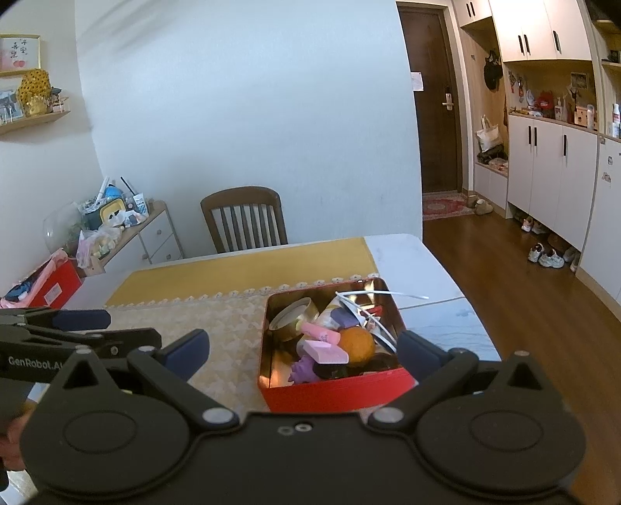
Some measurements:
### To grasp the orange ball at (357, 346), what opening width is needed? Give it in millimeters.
41 millimeters

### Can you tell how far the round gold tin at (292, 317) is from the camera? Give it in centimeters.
40.7 centimeters

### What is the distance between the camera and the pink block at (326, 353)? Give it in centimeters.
32.2 centimeters

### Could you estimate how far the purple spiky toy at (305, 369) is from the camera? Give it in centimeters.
31.9 centimeters

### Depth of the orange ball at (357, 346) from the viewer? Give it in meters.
0.338 meters

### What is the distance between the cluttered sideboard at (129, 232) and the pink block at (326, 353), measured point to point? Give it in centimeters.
110.0 centimeters

